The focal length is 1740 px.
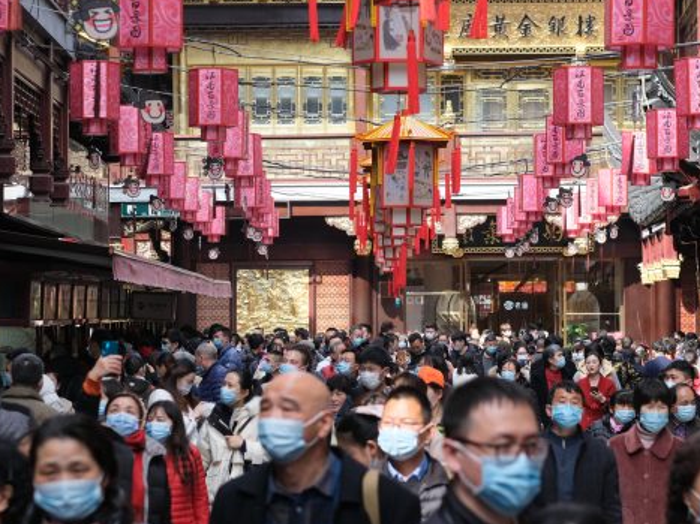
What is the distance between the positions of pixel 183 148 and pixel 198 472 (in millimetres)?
35759

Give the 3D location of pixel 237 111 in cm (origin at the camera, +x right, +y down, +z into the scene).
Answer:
(-175, -235, 2706)

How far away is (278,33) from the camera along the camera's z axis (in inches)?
1779

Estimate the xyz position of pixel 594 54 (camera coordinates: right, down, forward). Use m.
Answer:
(6.18, -5.25, 43.78)

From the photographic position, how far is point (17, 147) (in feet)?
77.7

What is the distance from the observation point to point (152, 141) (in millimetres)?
30766

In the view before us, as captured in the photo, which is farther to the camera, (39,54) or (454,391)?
(39,54)

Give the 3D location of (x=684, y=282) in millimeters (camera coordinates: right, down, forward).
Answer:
(8709, 528, 45103)

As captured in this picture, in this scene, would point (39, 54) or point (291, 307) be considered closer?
point (39, 54)

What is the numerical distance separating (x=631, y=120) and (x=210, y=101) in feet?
67.2

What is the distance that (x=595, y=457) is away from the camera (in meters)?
9.23

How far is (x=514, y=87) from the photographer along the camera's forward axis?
149 feet

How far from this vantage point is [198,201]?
3601 centimetres

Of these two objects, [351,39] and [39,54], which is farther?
[39,54]

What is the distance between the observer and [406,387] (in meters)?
9.34

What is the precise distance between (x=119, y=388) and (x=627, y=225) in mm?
36504

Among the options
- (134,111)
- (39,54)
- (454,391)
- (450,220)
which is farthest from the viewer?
(450,220)

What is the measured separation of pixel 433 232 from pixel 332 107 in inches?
250

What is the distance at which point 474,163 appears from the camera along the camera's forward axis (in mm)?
44927

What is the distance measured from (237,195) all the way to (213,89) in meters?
7.36

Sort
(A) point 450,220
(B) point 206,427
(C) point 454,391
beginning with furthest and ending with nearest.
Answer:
(A) point 450,220 → (B) point 206,427 → (C) point 454,391

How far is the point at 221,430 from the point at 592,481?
176 inches

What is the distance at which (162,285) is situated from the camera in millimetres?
23516
